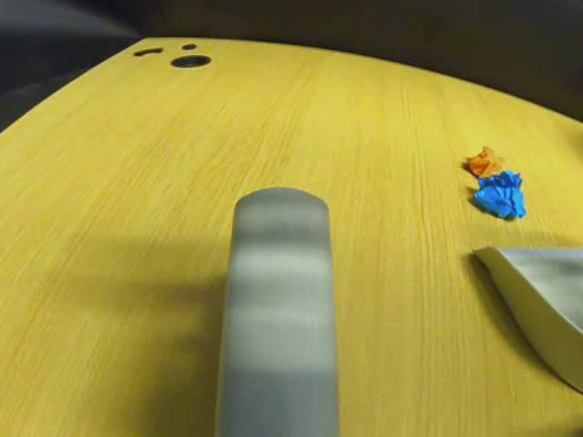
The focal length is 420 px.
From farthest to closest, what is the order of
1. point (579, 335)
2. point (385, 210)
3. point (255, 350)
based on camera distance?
point (385, 210)
point (579, 335)
point (255, 350)

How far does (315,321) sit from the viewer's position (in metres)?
0.125

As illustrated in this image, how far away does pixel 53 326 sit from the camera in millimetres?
196

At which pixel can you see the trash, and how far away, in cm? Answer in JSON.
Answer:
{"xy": [502, 196], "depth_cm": 31.7}

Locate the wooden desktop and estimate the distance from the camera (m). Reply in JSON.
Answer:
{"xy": [55, 292], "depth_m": 0.214}

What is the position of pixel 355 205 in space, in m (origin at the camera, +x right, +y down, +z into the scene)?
(0.047, -0.012, 0.304)

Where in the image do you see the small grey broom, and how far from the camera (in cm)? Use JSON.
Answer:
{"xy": [277, 345], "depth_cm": 11.7}

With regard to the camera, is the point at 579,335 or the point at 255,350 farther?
the point at 579,335

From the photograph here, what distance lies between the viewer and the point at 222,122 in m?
0.380

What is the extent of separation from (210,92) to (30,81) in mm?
386

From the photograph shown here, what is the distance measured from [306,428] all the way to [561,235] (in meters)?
0.327

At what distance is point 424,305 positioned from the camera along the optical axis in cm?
23.8

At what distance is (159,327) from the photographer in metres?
0.205

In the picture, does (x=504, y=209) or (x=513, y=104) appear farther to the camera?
(x=513, y=104)

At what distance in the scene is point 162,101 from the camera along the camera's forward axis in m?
0.409

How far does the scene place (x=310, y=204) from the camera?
0.159m

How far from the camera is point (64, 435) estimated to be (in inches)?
5.83

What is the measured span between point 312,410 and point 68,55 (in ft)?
2.340

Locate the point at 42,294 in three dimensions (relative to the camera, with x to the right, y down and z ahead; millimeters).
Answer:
(-151, 45, 212)

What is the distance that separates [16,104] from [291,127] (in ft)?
1.662
